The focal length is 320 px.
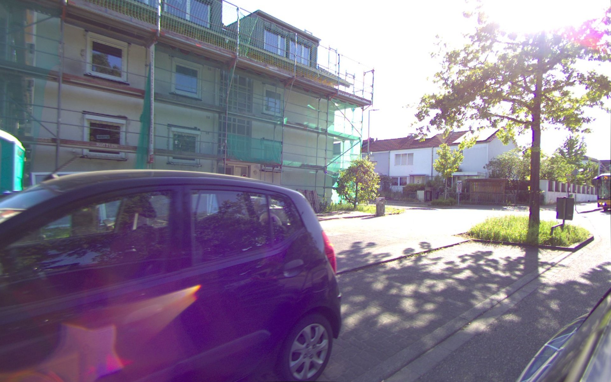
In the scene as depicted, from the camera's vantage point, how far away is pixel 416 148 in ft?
128

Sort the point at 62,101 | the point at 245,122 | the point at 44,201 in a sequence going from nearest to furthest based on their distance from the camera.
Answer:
the point at 44,201, the point at 62,101, the point at 245,122

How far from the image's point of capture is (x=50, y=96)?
1041 centimetres

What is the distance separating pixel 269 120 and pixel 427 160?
2827 centimetres

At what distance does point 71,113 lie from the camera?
35.4 feet

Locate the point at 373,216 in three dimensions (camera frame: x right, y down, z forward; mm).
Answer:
(3014, 1194, 13290)

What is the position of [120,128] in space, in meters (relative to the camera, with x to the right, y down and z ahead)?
(-6.74, -2.11, 11.75)

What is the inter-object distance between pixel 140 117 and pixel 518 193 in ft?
103

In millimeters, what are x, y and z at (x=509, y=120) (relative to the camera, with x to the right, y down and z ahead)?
(8089, -2494, 12312)

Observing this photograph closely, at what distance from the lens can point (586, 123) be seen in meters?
11.2

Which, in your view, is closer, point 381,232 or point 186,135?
point 381,232

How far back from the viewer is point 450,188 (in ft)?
97.3

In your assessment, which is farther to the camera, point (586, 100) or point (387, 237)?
point (586, 100)

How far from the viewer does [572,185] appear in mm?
34042

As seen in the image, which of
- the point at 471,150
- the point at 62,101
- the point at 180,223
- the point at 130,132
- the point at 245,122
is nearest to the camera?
the point at 180,223

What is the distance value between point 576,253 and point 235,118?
476 inches

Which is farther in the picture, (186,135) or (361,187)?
(361,187)

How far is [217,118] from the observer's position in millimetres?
14213

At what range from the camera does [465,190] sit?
28960 millimetres

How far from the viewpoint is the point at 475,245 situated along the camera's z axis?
793 cm

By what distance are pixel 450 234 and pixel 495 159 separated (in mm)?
24772

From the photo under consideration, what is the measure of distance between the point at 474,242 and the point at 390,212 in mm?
6496

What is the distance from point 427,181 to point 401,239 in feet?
99.4
